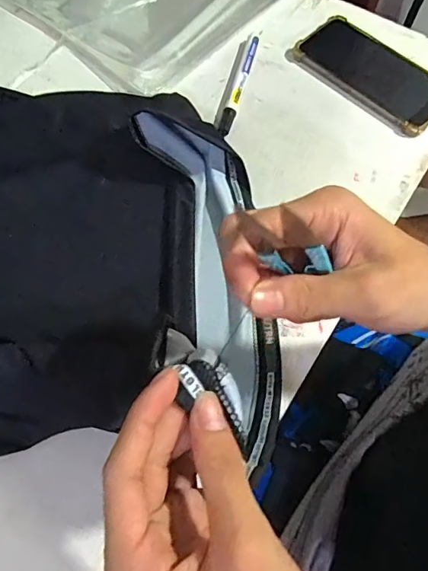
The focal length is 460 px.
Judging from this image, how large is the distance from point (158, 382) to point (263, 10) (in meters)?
0.491

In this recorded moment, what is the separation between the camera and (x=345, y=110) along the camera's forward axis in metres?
0.480

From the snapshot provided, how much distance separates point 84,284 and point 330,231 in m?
0.250

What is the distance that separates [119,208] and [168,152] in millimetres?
71

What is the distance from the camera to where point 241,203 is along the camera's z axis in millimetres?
430

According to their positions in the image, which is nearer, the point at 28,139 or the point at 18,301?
the point at 18,301

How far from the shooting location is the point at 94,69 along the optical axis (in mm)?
488

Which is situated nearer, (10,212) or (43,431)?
(43,431)

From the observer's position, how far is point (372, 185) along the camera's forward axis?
453mm

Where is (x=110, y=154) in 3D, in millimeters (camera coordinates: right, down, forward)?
(-104, -130, 446)

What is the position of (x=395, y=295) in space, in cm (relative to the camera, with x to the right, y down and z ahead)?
(8.0, 0.4, 21.4)

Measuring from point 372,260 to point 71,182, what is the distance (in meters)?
0.314

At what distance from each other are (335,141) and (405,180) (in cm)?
7.7

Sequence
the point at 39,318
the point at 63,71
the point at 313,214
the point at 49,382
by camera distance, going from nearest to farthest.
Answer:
1. the point at 313,214
2. the point at 49,382
3. the point at 39,318
4. the point at 63,71

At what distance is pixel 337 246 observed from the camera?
225 millimetres

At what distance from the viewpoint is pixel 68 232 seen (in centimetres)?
42.4

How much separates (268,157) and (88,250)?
0.196 meters

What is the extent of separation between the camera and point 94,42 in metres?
0.487

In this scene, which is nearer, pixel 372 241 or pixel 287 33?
pixel 372 241

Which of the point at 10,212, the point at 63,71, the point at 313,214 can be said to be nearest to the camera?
the point at 313,214

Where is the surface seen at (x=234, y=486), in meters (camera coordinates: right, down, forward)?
(0.008, 0.078, 0.190)

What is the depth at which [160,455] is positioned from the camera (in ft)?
0.665

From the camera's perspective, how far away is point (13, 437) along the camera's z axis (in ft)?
1.127
